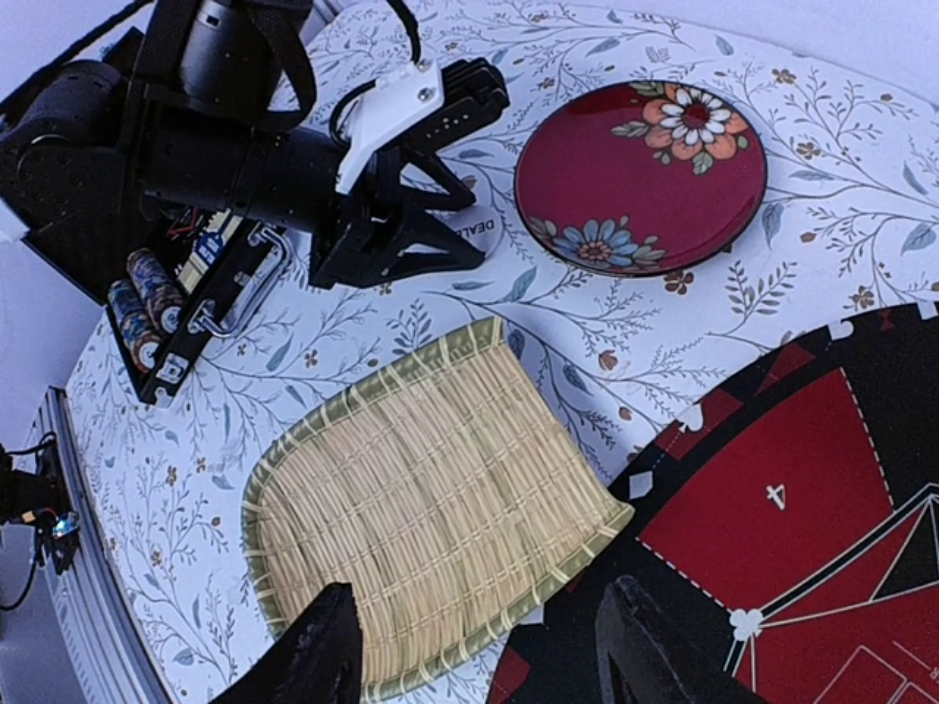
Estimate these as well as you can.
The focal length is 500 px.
Horizontally, the woven bamboo tray at (435, 490) is offset from the gripper to the left.
I need to move sideways to line up with the round red lacquer dish at (640, 179), and the move is 10.4 centimeters to the right.
The forward offset of the woven bamboo tray at (435, 490) from the gripper's fingertips along the approach axis is 14.4 centimeters.
Measured along the approach axis, the fingertips are short of the round red lacquer dish at (640, 179) by 24.0 centimeters.
